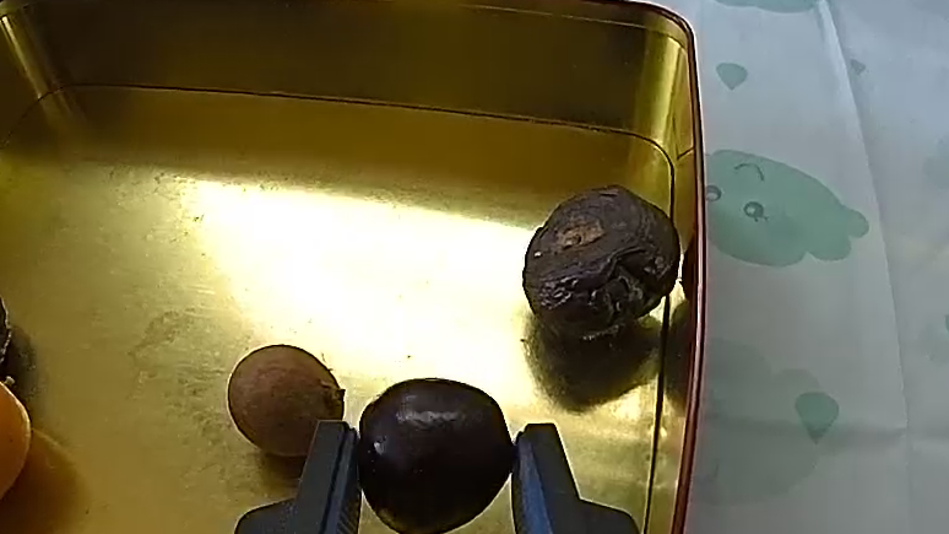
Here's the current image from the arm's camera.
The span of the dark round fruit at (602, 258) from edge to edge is 0.037 m.
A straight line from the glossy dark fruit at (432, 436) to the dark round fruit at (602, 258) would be 0.067 m long.
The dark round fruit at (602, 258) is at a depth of 0.162 m.
